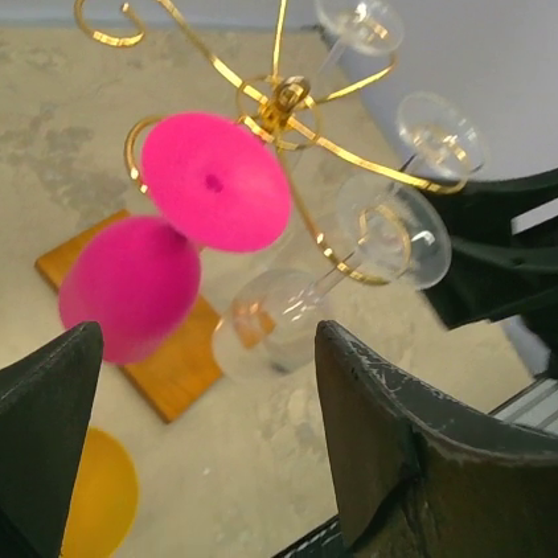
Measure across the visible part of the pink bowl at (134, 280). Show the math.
True span ≈ 7.0 cm
Edges: (83, 249), (178, 325)
Apparent span = √((178 - 83)² + (325 - 249)²) = 122 px
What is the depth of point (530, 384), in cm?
75.2
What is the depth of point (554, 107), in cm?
70.4
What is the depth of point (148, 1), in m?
0.774
